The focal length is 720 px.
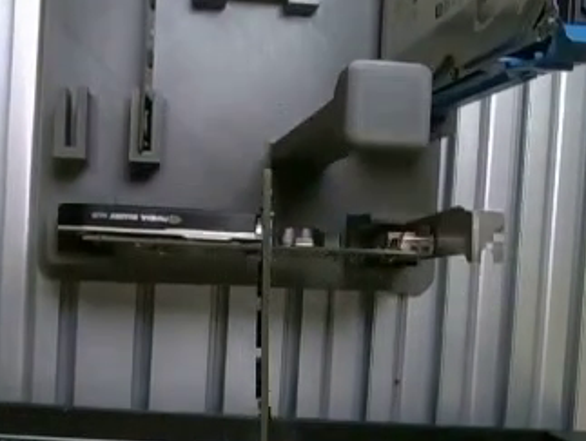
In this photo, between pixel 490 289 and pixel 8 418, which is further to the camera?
pixel 490 289

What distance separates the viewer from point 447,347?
401mm

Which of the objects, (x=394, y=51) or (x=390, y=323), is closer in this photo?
(x=394, y=51)

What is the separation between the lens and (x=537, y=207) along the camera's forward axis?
416 millimetres

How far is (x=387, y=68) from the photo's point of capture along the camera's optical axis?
244 millimetres

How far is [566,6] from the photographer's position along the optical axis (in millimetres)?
244

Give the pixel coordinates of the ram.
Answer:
(265, 331)

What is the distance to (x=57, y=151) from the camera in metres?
0.33

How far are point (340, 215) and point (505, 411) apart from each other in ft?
0.48

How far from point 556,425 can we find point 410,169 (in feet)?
0.55

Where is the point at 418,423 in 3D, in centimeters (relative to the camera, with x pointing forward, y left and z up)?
(37.6, -6.5, -10.7)

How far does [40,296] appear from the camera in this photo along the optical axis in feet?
1.16

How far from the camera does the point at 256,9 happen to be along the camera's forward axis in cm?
37.6

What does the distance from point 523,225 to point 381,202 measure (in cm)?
8.7

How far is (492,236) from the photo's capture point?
0.27 m

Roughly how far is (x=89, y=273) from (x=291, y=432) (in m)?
0.13

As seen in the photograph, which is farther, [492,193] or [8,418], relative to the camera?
[492,193]

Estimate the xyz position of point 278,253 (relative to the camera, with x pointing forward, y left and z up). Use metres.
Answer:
(0.303, 0.007, -0.014)
